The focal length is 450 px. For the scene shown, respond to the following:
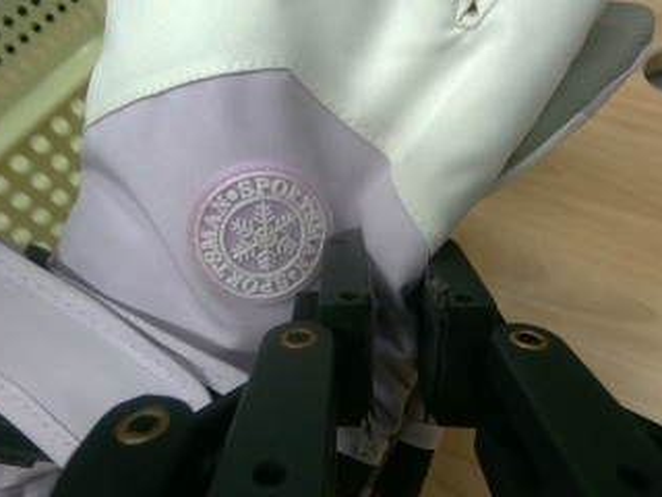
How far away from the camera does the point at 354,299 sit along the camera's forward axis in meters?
0.076

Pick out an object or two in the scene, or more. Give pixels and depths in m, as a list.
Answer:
- round snowflake badge (259, 232): 0.091 m

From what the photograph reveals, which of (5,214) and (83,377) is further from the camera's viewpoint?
(5,214)

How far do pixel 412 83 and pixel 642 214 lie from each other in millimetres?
200

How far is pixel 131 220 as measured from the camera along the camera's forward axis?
0.091 meters

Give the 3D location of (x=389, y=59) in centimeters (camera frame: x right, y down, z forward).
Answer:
(1.1, -3.6, 8.5)

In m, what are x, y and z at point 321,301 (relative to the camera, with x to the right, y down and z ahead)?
(-0.001, 0.009, 0.076)

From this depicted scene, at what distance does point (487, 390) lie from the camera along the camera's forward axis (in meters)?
0.075

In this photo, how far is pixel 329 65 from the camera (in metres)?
0.085

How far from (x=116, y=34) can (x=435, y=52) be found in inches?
2.41

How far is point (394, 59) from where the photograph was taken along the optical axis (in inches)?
3.35

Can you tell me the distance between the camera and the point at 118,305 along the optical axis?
3.71 inches

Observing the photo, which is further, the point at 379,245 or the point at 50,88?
the point at 50,88

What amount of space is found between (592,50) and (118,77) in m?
0.098

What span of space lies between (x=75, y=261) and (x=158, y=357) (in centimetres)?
2.8

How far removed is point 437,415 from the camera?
0.083m

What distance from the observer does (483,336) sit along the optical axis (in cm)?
7.7

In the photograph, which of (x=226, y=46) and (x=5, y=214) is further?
(x=5, y=214)
